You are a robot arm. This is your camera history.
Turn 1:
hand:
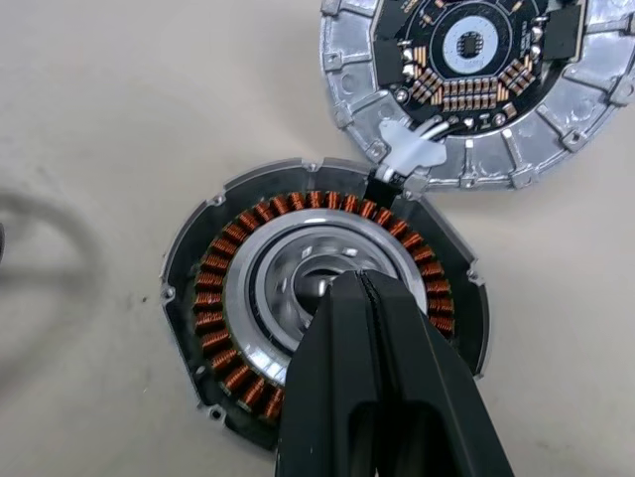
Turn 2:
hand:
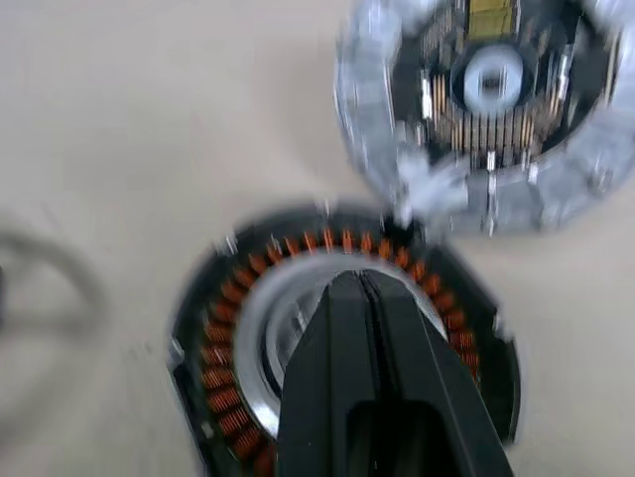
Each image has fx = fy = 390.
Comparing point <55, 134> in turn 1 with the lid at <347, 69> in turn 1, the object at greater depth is point <55, 134> in turn 1.
